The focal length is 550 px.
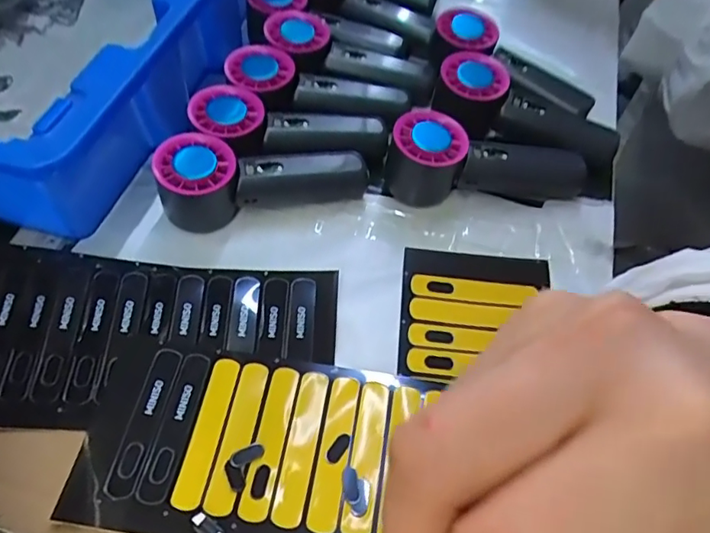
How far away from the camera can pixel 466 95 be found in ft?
1.453

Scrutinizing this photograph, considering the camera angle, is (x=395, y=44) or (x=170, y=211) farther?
(x=395, y=44)

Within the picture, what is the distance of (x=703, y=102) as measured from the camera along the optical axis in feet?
1.616

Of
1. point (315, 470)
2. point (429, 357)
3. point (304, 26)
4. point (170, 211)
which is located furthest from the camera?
point (304, 26)

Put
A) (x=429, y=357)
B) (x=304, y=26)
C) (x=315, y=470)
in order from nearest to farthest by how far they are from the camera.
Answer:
(x=315, y=470) → (x=429, y=357) → (x=304, y=26)

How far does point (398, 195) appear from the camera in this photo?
17.19 inches

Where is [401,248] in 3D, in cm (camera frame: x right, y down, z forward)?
(3.5, -1.3, 41.0)

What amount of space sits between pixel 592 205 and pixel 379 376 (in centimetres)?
22.9

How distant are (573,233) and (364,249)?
165 millimetres

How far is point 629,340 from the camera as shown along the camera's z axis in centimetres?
9.7

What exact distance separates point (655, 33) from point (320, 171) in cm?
45.5

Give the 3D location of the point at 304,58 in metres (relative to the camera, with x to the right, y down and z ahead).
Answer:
(-0.044, -0.182, 0.477)

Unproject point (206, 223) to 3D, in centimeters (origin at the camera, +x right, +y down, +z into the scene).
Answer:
(-11.2, -3.3, 41.2)

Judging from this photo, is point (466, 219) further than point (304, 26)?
No

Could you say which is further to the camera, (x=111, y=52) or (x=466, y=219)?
(x=466, y=219)

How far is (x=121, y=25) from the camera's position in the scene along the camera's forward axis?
0.551 meters

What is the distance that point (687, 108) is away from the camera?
49.7 cm

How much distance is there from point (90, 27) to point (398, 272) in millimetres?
424

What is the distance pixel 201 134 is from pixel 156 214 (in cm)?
7.0

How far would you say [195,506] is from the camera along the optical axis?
0.304 metres

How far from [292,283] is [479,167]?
0.559 feet

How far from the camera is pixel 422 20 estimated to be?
19.99 inches

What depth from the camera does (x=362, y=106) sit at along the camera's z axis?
47.9cm
